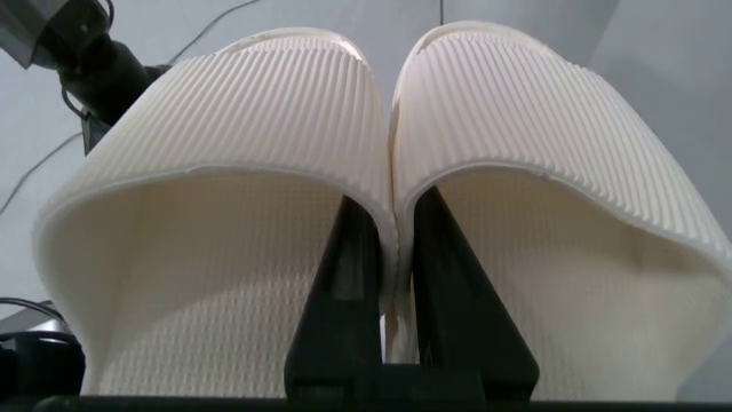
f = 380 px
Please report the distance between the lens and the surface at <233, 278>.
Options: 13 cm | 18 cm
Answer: 13 cm
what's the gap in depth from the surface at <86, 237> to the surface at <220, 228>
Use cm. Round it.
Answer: 3 cm.
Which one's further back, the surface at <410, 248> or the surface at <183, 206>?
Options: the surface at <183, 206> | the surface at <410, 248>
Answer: the surface at <183, 206>
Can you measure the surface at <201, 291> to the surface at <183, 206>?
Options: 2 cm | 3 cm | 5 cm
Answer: 3 cm
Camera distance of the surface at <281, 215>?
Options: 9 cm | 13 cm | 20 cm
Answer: 13 cm
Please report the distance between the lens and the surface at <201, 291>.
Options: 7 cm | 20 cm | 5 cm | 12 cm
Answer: 12 cm
